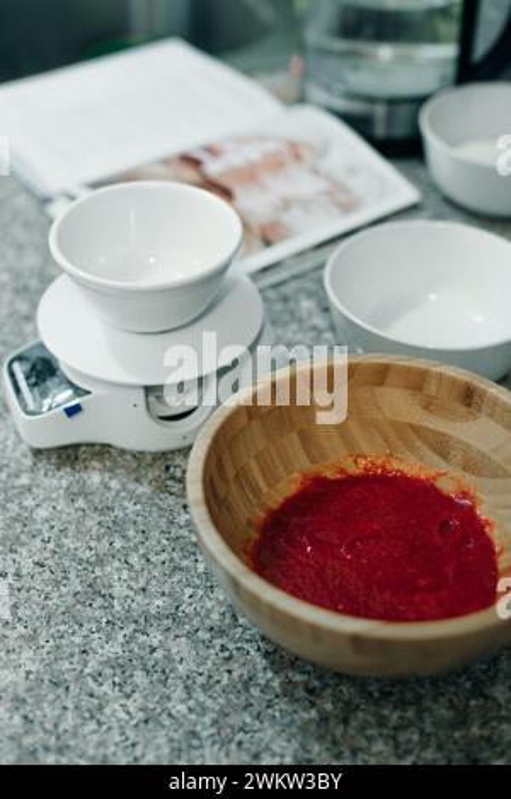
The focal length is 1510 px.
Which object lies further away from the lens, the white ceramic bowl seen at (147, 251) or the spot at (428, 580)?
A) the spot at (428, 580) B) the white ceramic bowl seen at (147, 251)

B

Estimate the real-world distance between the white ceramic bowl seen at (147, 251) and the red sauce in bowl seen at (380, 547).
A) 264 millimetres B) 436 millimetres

A

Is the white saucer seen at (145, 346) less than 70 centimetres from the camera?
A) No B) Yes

A

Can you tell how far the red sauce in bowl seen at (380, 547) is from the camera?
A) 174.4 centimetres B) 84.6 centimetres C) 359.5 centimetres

B

